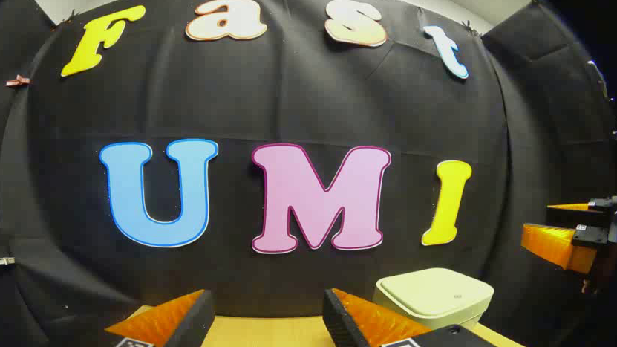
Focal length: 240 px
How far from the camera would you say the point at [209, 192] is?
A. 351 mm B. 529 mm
B

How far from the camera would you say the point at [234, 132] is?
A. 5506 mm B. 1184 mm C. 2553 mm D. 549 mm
D

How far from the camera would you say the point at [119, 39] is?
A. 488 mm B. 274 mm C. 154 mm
A

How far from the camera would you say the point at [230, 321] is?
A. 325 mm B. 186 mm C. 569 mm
C

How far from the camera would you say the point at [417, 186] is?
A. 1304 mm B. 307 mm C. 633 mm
C

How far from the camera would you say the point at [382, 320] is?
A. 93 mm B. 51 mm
A

